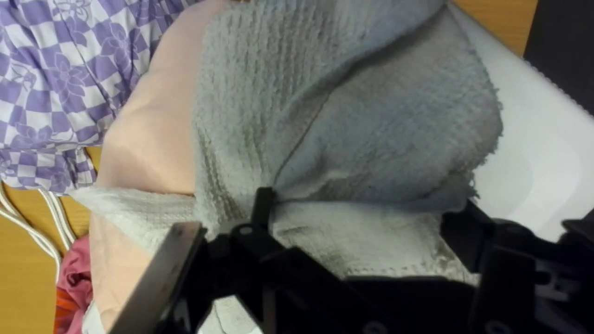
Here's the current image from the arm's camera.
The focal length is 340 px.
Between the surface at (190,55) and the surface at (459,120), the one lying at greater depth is the surface at (190,55).
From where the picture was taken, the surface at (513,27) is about 339 mm away.
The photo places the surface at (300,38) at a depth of 145 mm.
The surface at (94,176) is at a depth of 389 mm.
